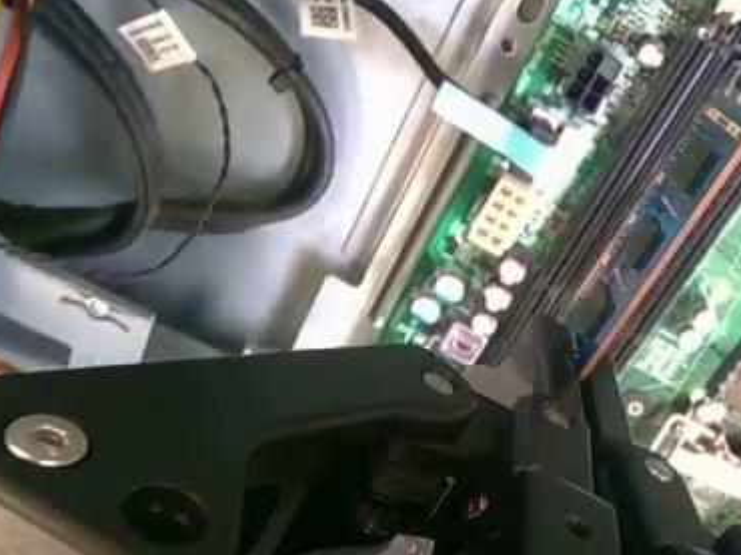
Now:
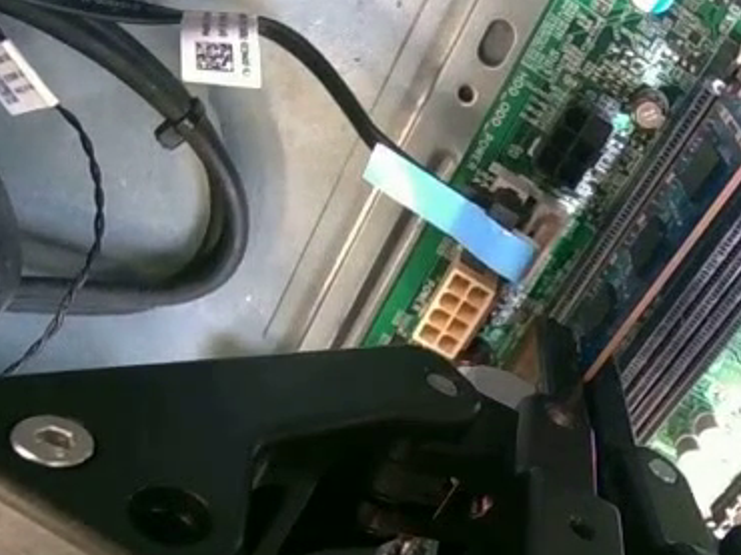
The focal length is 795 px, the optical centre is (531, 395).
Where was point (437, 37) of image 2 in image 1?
[484, 1]
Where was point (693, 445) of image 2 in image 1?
[690, 328]
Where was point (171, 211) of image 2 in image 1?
[280, 141]
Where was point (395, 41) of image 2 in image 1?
[451, 5]
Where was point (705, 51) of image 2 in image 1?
[692, 6]
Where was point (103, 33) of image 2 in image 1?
[234, 2]
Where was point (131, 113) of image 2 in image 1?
[252, 65]
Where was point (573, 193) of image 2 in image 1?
[593, 121]
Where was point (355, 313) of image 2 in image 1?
[419, 225]
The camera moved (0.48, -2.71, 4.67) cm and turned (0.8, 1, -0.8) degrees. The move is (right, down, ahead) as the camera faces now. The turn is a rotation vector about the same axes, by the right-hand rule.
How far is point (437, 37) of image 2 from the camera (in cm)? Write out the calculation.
In image 1: (484, 1)
Lens distortion: small
Without the rotation = (484, 1) rotated by (-0.8, -1, 0.8) degrees = (476, 14)
Disparity in x = 476 − 437 = 39 px
Pixels from centre = 476 − 531 = -55 px
Depth = (focal length × move right − pixels from centre × move ahead) / disparity = (795 × 0.48 − (-55) × 4.67) / 39 = (381.6 − (-256.85)) / 39 = 638.45 / 39 = 16.4 cm
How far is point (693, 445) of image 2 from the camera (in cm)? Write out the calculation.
In image 1: (690, 328)
Lens distortion: small
Without the rotation = (690, 328) rotated by (-0.8, -1, 0.8) degrees = (676, 341)
Disparity in y = 341 − 445 = -104 px
Pixels from centre = 341 − 395 = -54 px
Depth = (focal length × move down − pixels from centre × move ahead) / disparity = (795 × (-2.71) − (-54) × 4.67) / (-104) = (-2154.45 − (-252.18)) / (-104) = -1902.27 / (-104) = 18.3 cm
